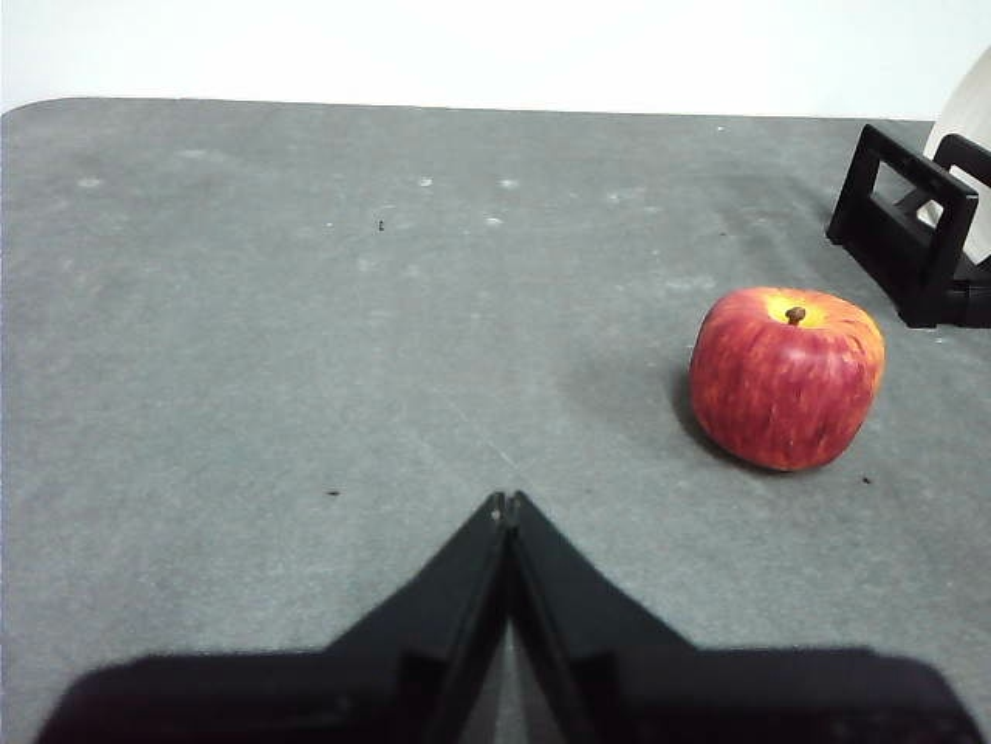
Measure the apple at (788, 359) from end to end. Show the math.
Actual size ~ 7.6 cm
Edges: (754, 463), (812, 290)
Size in pixels = sqrt((812 - 754)**2 + (463 - 290)**2) = 182 px
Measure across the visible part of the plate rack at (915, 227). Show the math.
Actual size ~ 10.2 cm
Edges: (908, 149), (908, 326)
Size in pixels = 326 - 149 = 177 px
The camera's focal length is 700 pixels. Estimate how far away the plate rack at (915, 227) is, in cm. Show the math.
Distance from the camera = focal length * actual size / size in pixels = 700 * 10.2 / 177 = 40.3 cm
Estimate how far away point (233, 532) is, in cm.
25.7
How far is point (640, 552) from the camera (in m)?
0.259
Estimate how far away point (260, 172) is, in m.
0.532
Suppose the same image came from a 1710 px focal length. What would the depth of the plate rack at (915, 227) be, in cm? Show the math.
Distance from the camera = focal length * actual size / size in pixels = 1710 * 10.2 / 177 = 98.5 cm
